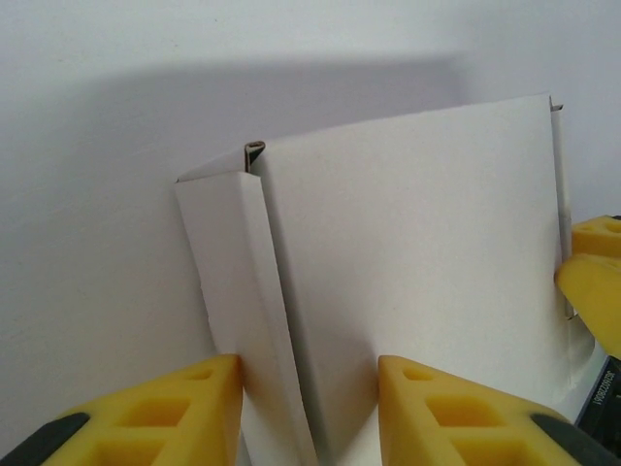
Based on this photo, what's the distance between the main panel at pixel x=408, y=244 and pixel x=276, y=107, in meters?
approximately 0.062 meters

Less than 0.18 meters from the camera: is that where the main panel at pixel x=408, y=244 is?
yes

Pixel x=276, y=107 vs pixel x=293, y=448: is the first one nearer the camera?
no

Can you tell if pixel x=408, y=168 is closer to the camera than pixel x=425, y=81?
yes

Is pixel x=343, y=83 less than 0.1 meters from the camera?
no

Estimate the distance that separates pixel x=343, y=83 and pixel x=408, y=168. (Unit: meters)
approximately 0.060 meters

